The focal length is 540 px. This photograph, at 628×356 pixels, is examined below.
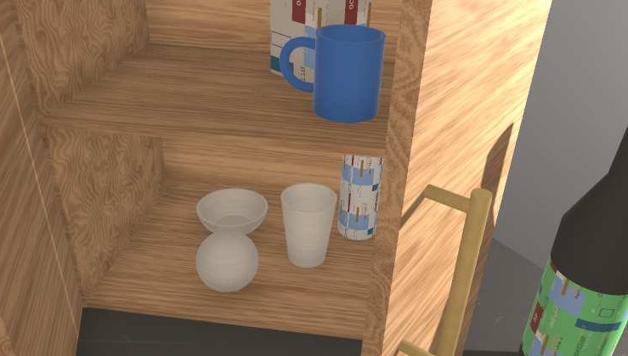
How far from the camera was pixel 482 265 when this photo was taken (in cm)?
49.0

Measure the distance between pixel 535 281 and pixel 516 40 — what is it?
1.395 feet

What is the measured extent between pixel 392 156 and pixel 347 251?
44.7cm

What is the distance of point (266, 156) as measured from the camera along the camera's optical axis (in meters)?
0.771

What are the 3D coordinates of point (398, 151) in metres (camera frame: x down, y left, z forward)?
(-0.013, -0.041, 0.264)

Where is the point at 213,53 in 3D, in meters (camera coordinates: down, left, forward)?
(-0.158, 0.126, 0.683)

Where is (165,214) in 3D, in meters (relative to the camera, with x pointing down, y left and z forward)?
(0.051, 0.209, 0.759)

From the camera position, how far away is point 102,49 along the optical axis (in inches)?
23.17

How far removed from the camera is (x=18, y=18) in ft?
1.471

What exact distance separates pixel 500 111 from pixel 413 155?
0.445ft

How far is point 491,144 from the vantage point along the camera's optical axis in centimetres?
37.6

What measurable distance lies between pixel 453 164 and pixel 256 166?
0.490 metres

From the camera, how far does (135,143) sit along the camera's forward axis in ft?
2.276

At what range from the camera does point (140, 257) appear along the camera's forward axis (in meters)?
0.676

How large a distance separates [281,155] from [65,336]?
0.367 metres

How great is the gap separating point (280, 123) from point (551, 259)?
0.891 ft

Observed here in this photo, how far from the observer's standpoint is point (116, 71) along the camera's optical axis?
0.609m

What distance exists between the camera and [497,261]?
2.319 feet
